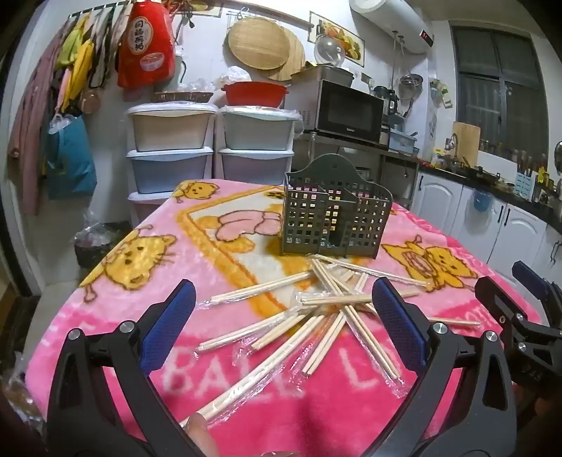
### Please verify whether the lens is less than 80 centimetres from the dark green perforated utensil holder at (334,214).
yes

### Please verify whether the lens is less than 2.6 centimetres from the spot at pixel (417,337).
no

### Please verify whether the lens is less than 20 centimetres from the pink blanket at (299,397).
yes

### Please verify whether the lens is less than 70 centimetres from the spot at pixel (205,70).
no

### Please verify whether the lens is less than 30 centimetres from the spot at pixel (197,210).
no

